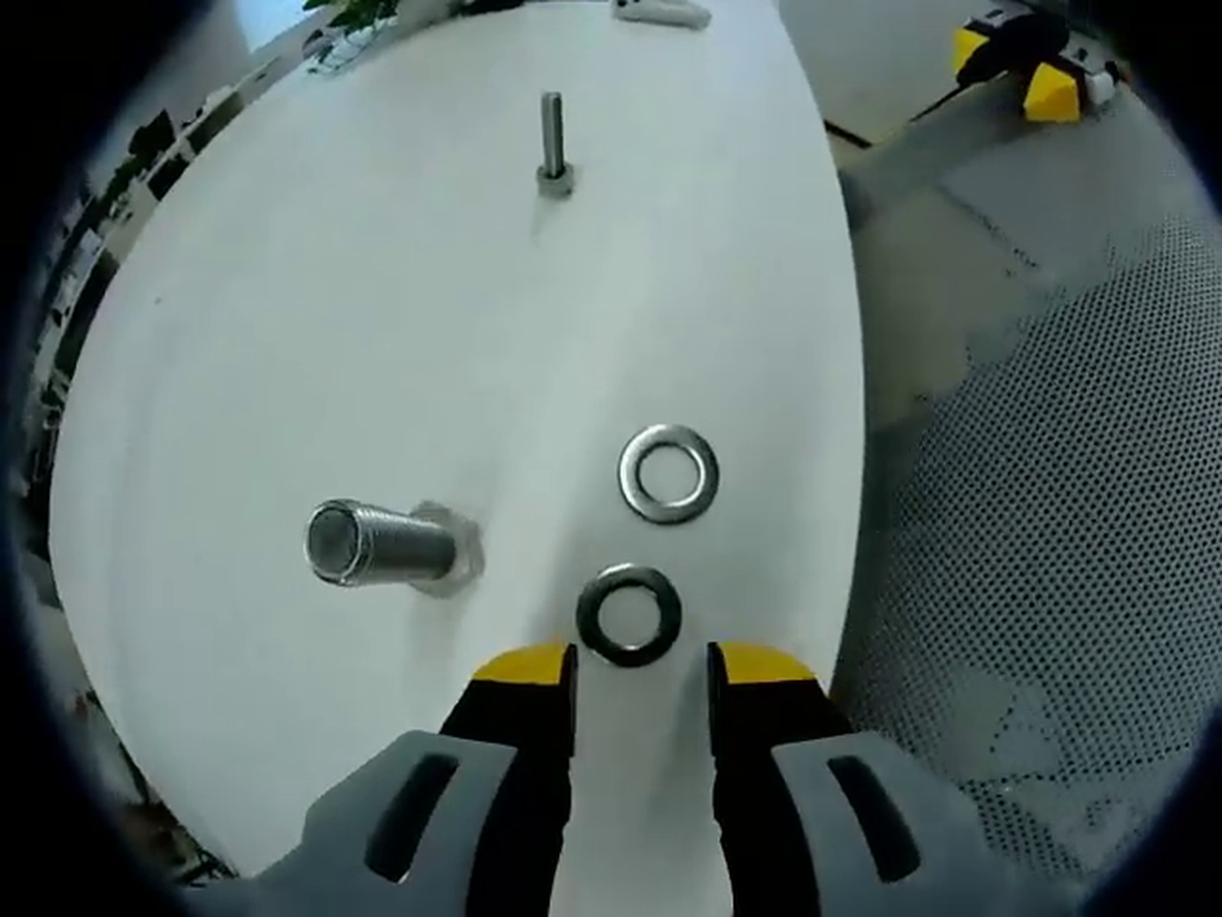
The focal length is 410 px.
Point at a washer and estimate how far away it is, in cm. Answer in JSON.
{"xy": [617, 577], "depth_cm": 13.5}
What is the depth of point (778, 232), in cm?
18.2
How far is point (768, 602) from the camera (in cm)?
13.8
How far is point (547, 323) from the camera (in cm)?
15.6
